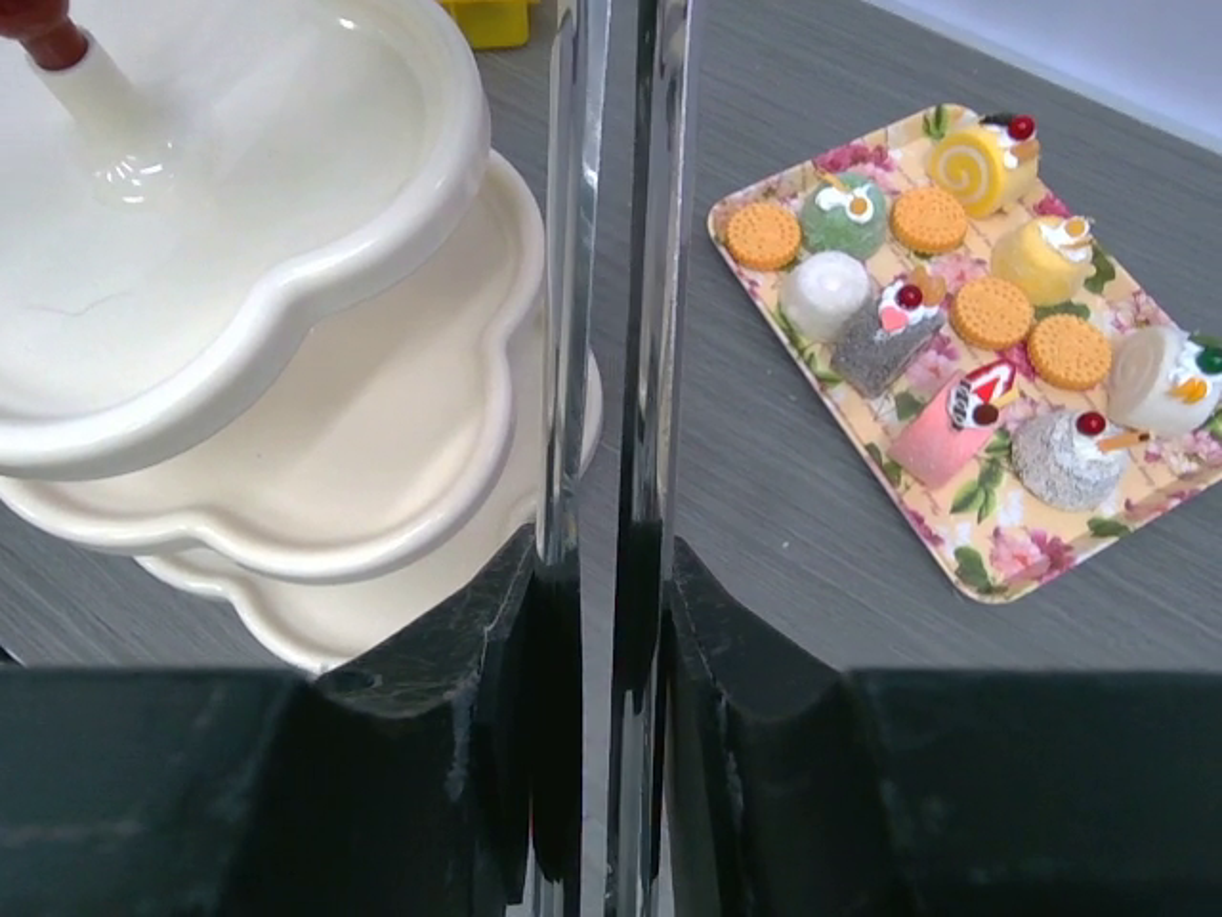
Operator: Suppose the image is cut in two down the middle and only the right piece is saved. Is the red knob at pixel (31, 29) in the saved piece?
Options: no | yes
Robot: no
Operator: Measuring each object's horizontal distance from the right edge of the image, which is closer, the pink pastry or the red knob?
Options: the red knob | the pink pastry
Robot: the pink pastry
Operator: Suppose the image is mirrored across its horizontal midline. Is the pink pastry then right or left of centre?
Options: right | left
Robot: right
Operator: Is the claim 'the red knob is nearer the camera than the pink pastry' true?
Options: yes | no
Robot: yes
